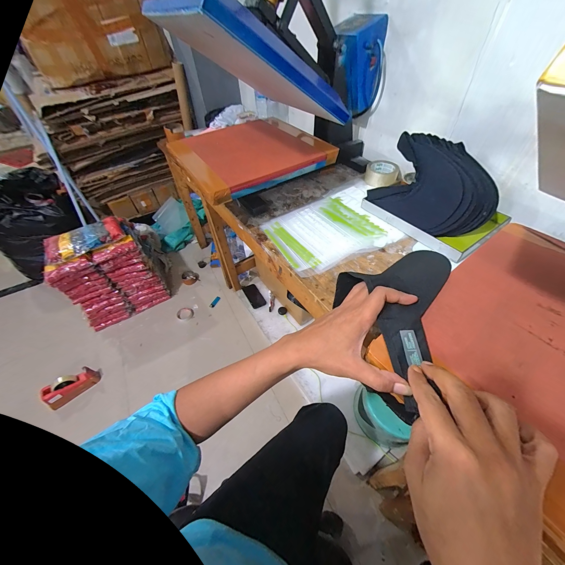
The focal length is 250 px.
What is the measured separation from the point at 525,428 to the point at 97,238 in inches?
55.15

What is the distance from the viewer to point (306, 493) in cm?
52.4

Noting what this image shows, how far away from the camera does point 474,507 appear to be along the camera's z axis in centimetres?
16.8

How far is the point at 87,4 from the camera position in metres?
1.118

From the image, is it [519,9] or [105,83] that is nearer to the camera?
[519,9]

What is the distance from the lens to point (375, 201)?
0.706 m

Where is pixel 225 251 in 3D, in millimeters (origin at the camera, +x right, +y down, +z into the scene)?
(-286, -157, 1243)

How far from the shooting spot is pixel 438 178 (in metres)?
0.599

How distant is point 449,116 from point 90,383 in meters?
1.624

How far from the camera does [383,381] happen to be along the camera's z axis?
271 mm

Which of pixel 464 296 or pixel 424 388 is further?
pixel 464 296

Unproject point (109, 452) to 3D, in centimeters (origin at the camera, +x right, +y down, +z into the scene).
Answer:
(-18.7, 18.5, 26.8)

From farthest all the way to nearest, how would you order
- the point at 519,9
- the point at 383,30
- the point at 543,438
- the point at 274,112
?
1. the point at 274,112
2. the point at 383,30
3. the point at 519,9
4. the point at 543,438

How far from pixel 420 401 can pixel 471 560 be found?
98 millimetres

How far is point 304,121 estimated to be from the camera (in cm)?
109.2

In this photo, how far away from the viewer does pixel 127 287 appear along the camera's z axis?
1261 millimetres

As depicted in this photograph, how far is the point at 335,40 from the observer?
2.082 ft

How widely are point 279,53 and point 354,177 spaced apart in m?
0.476

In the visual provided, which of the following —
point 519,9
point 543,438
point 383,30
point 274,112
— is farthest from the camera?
point 274,112

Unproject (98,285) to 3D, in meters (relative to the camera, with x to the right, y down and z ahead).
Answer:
(-0.858, 0.014, 1.154)

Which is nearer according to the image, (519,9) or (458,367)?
(458,367)

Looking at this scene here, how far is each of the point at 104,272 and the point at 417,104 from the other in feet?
4.401

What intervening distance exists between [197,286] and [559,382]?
60.14 inches
